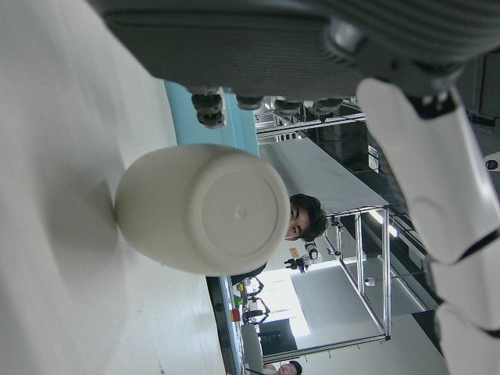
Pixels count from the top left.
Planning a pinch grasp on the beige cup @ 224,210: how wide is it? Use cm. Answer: 7.2 cm
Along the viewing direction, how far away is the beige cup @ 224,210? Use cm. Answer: 19.0 cm
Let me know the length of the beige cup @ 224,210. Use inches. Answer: 4.2 in
